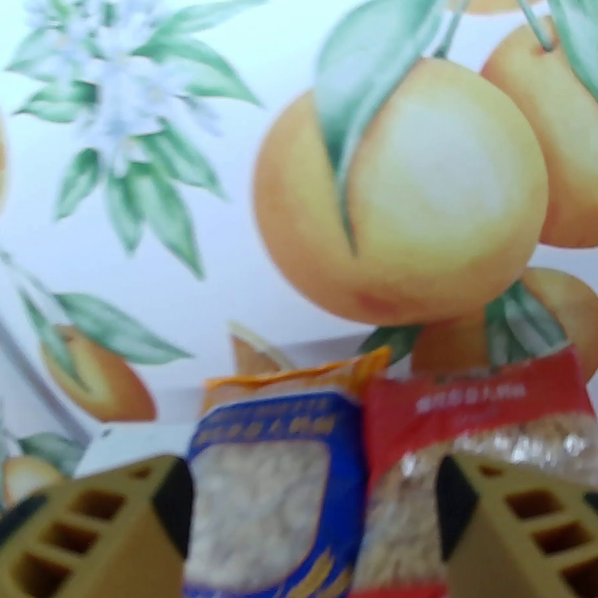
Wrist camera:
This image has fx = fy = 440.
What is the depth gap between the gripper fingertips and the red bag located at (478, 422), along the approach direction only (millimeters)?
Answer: about 120 millimeters
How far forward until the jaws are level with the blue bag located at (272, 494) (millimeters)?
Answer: about 109 millimeters
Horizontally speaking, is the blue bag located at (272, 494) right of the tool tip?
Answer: no
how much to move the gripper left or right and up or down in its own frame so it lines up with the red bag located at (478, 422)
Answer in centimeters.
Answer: right 10.2 centimeters, then down 11.5 centimeters
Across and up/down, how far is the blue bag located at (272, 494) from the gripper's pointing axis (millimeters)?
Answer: left 30 millimeters, then down 172 millimeters
